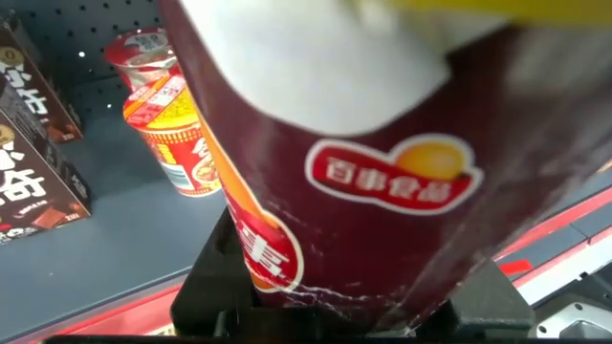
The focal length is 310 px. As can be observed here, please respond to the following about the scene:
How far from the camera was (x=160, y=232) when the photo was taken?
0.319m

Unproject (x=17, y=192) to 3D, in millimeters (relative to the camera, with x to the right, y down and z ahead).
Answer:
(-249, 15, 274)

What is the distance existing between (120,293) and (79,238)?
8.3 cm

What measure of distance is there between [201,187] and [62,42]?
0.247 meters

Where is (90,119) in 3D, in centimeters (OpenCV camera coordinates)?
(-29.4, -7.6, 43.2)

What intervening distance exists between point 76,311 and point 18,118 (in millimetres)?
163

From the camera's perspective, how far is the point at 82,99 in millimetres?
419

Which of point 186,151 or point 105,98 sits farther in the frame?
point 105,98

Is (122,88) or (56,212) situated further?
(122,88)

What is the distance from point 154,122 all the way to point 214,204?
0.365 ft

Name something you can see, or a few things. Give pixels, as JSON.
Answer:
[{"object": "maroon chip can", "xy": [383, 182]}]

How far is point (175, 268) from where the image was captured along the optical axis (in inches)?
11.52

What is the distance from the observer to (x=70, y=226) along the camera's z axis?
320 millimetres

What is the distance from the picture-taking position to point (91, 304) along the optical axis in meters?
0.270

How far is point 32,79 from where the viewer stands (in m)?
0.343

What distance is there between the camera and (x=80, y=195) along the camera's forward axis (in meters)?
0.319

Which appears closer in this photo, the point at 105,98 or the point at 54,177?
the point at 54,177

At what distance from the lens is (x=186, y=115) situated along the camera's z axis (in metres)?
0.278
